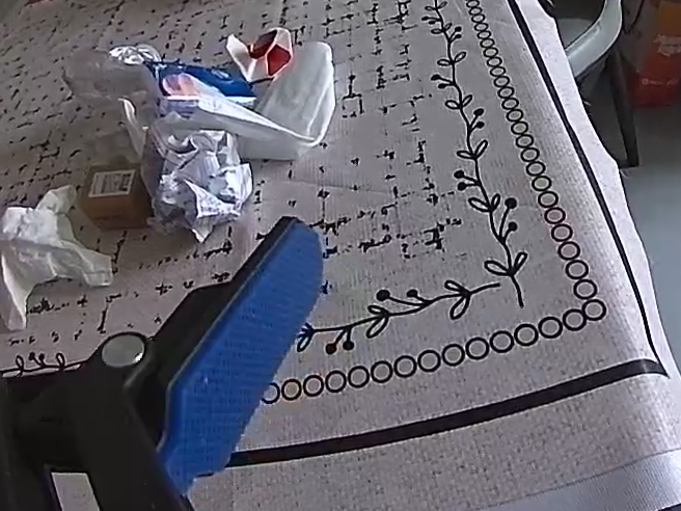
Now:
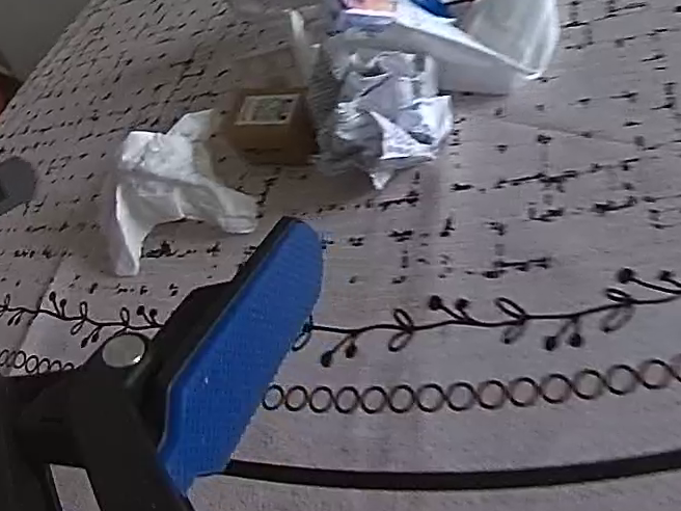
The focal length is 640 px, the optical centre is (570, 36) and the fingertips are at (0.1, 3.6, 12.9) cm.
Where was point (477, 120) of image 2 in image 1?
[273, 182]
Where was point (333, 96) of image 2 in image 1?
[159, 170]
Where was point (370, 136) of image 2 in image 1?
[187, 200]
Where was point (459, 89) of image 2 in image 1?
[257, 158]
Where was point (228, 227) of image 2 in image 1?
[92, 282]
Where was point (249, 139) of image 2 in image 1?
[100, 209]
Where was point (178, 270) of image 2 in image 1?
[56, 321]
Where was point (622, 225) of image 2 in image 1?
[380, 257]
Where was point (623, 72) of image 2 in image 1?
[385, 134]
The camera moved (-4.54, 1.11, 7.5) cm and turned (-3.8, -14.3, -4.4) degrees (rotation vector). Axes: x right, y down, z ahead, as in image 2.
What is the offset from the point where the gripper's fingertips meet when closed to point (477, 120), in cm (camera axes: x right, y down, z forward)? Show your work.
In image 1: (273, 182)
Lens distortion: too large to triangulate
Estimated depth ≈ 30.5 cm
Right of the camera = (x − centre x) × depth ÷ focal length = (477 − 570) × 30.5 ÷ 640 = -4.4 cm
Down from the camera = (y − centre y) × depth ÷ focal length = (120 − 36) × 30.5 ÷ 640 = 4.0 cm
Offset = (right, down, depth) − fingertips = (-4.4, 4.0, 30.5) − (0.1, 3.6, 12.9) = (-4.5, 0.4, 17.6) cm
Would closing now pinch that exact spot? no
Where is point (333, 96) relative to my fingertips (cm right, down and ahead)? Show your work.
In image 1: (159, 170)
Lens distortion: too large to triangulate
Estimated depth ≈ 27.3 cm
Right of the camera ≈ -10.7 cm
Down from the camera ≈ 2.7 cm
Offset = (right, down, depth) − fingertips = (-10.7, 2.7, 27.3) − (0.1, 3.6, 12.9) = (-10.8, -0.9, 14.4) cm
Would closing now pinch that exact spot? no
